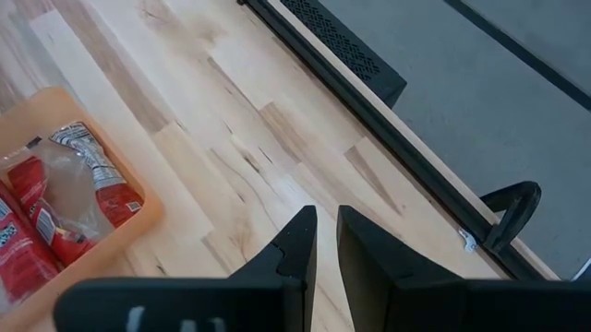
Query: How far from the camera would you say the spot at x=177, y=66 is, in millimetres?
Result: Its depth is about 419 mm.
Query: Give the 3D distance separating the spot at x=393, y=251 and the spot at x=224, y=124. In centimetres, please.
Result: My estimate is 35.3 cm.
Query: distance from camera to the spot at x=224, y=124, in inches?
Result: That's 15.5 in.
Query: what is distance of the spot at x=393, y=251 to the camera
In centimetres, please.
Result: About 7.1 cm from the camera.
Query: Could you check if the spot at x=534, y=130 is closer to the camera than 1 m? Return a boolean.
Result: false
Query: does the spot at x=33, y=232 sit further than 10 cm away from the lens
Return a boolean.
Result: true
